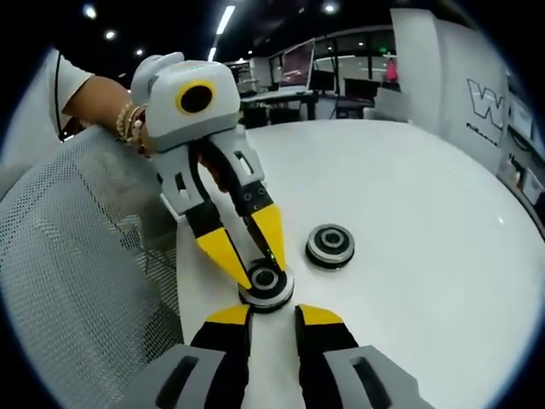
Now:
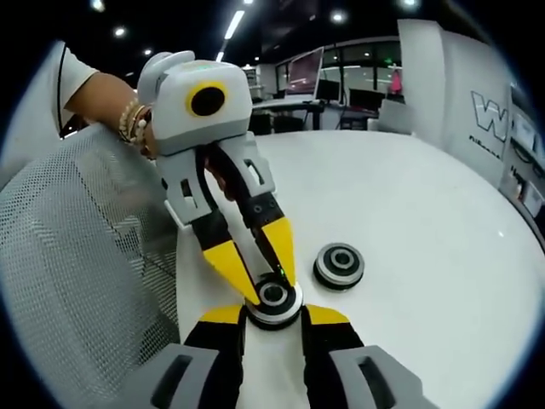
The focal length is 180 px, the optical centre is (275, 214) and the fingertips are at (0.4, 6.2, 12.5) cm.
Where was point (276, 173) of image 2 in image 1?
[268, 163]
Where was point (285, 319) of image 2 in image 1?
[276, 302]
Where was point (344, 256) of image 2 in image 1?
[334, 235]
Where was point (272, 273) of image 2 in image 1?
[264, 259]
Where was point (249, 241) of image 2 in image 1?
[242, 229]
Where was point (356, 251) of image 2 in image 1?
[346, 231]
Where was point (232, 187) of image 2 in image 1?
[224, 179]
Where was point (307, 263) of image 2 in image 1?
[299, 243]
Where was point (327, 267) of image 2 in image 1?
[318, 246]
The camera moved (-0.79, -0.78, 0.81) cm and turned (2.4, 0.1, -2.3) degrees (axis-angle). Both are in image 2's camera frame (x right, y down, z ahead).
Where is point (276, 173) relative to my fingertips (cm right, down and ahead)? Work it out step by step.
Match in image 1: (268, 163)
Lens distortion: small
Without the rotation = (268, 163) rotated by (-2.4, -0.1, 2.3) degrees = (270, 171)
Parallax in x = 270 − 276 = -6 px, too small to triangulate
Depth ≈ 30.2 cm
Right of the camera = (x − centre x) × depth / focal length = (276 − 275) × 30.2 / 180 = 0.2 cm
Down from the camera = (y − centre y) × depth / focal length = (173 − 214) × 30.2 / 180 = -6.9 cm
Offset = (right, down, depth) − fingertips = (0.2, -6.9, 30.2) − (0.4, 6.2, 12.5) = (-0.2, -13.1, 17.7) cm
Between the fingers? no
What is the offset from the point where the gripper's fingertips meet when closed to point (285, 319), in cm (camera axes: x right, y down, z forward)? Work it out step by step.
Match in image 1: (276, 302)
Lens distortion: too large to triangulate
Depth ≈ 10.5 cm
Right of the camera ≈ 0.7 cm
Down from the camera ≈ 6.9 cm
Offset = (right, down, depth) − fingertips = (0.7, 6.9, 10.5) − (0.4, 6.2, 12.5) = (0.3, 0.7, -2.0) cm
Between the fingers? yes
